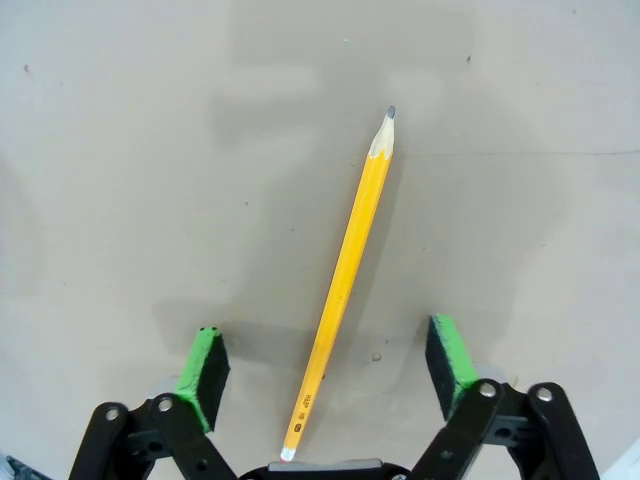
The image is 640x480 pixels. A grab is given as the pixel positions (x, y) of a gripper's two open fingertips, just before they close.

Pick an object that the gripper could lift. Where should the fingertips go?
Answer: [[284, 348], [351, 359]]

